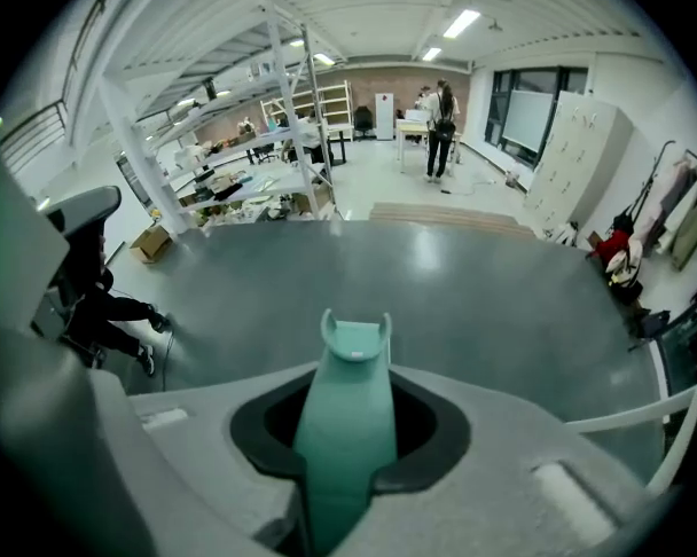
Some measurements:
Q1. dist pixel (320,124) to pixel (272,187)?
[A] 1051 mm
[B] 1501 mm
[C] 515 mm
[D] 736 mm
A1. D

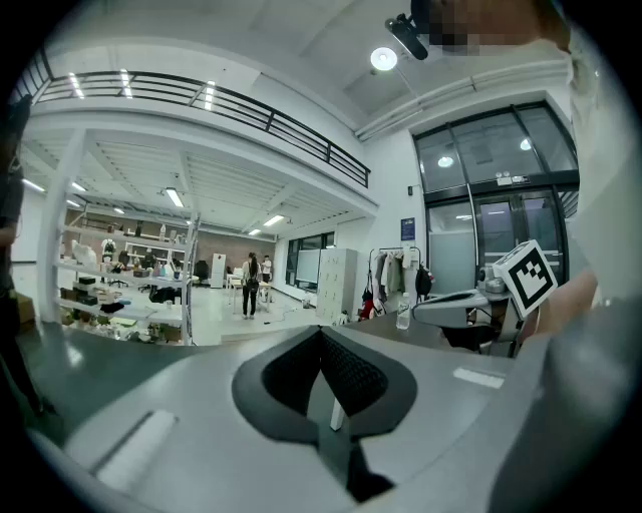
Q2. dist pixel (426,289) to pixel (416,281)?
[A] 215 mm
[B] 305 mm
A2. A

